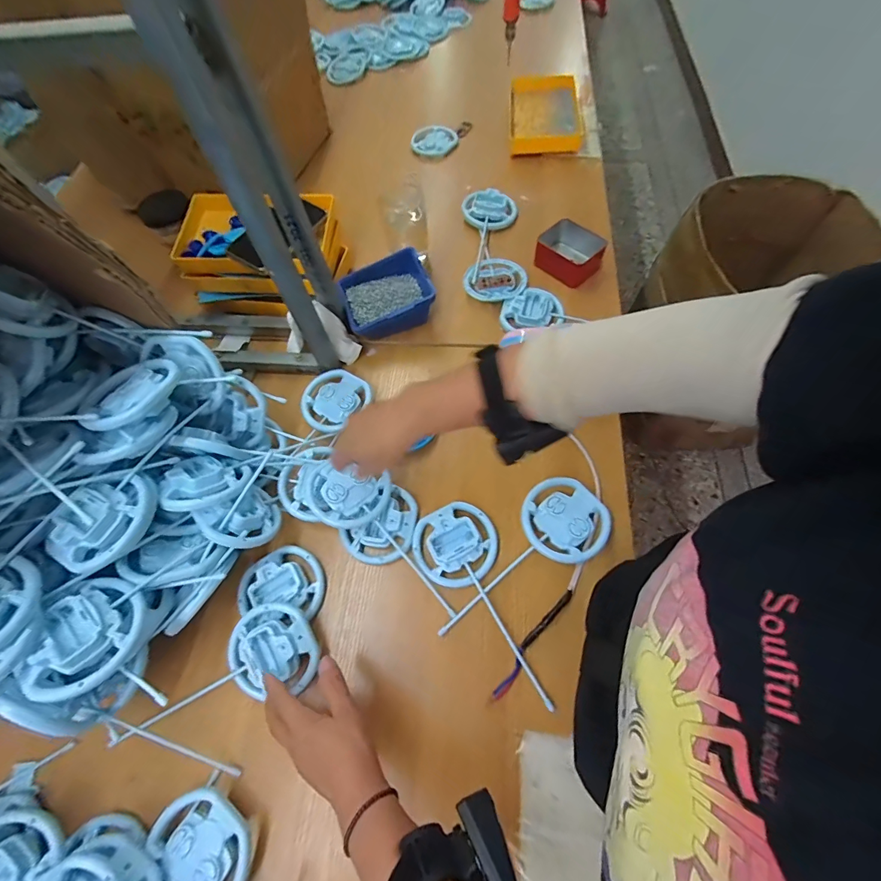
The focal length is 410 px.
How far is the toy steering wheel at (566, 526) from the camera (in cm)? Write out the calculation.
Edge pixels: (520, 519), (612, 519)
Actual span ~ 11.4 cm
Span in the image = 612 - 520 = 92 px
Distance = focal length * actual span / span in the image = 410 * 11.4 / 92 = 50.8 cm
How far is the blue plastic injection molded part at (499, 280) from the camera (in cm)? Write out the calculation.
Edge pixels: (463, 280), (527, 280)
Actual span ~ 10.9 cm
Span in the image = 527 - 463 = 64 px
Distance = focal length * actual span / span in the image = 410 * 10.9 / 64 = 69.8 cm
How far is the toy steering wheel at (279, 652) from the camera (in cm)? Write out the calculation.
Edge pixels: (263, 604), (263, 702)
Actual span ~ 11.0 cm
Span in the image = 702 - 604 = 98 px
Distance = focal length * actual span / span in the image = 410 * 11.0 / 98 = 46.0 cm
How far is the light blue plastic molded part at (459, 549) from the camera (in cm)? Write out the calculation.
Edge pixels: (455, 501), (455, 589)
Actual span ~ 10.9 cm
Span in the image = 589 - 501 = 88 px
Distance = focal length * actual span / span in the image = 410 * 10.9 / 88 = 50.8 cm
